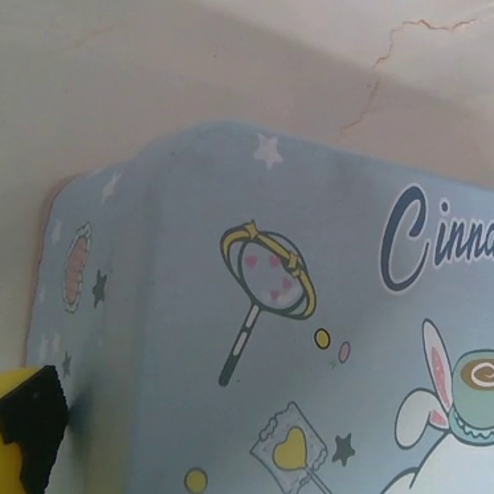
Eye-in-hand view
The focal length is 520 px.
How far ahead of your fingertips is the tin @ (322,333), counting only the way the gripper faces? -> about 6 mm
